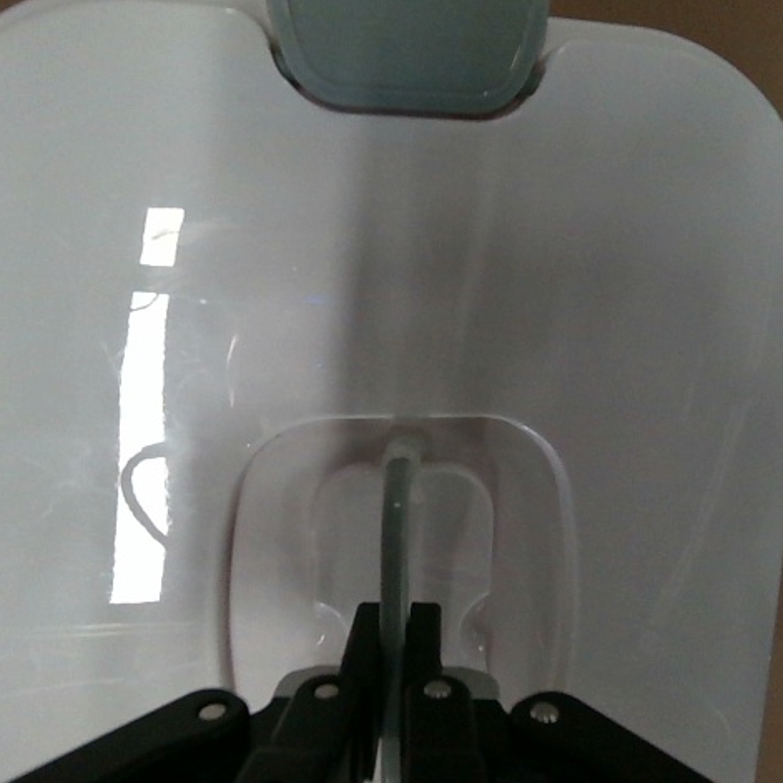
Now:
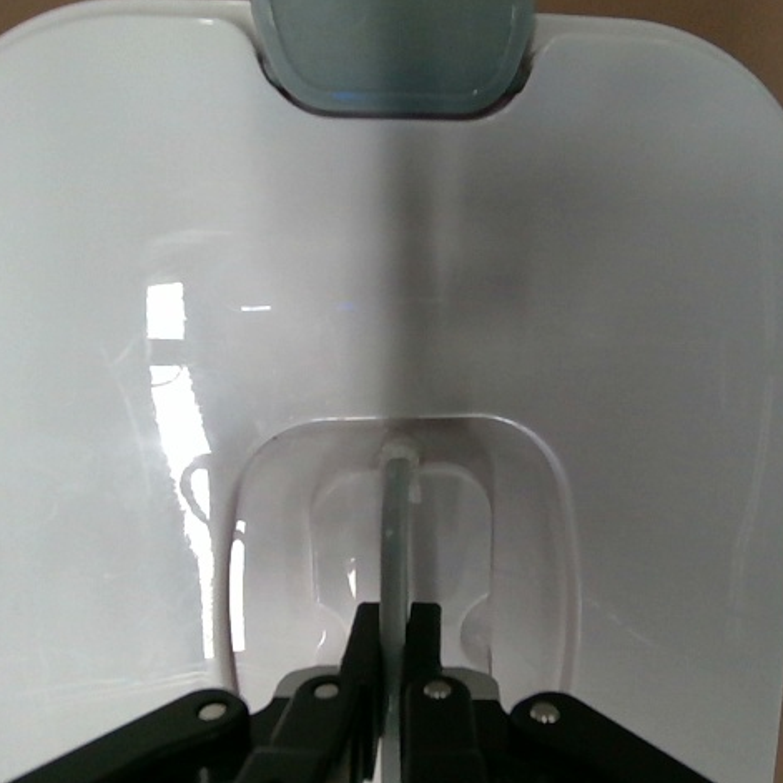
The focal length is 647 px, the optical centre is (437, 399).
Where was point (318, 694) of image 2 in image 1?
on the gripper
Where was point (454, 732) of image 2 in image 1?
on the gripper
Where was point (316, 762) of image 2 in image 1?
on the gripper
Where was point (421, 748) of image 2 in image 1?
on the gripper
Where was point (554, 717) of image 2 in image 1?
on the gripper
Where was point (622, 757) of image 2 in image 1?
on the gripper
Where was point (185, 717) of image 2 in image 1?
on the gripper
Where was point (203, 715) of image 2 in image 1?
on the gripper
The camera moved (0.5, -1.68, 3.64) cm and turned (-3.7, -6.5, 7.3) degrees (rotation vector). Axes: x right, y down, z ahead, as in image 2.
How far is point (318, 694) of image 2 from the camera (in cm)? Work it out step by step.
Match in image 1: it moves with the camera, so can't triangulate
Depth by eye ≈ 11.7 cm
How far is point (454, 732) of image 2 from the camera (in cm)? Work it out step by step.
Match in image 1: it moves with the camera, so can't triangulate
Depth by eye ≈ 10.4 cm
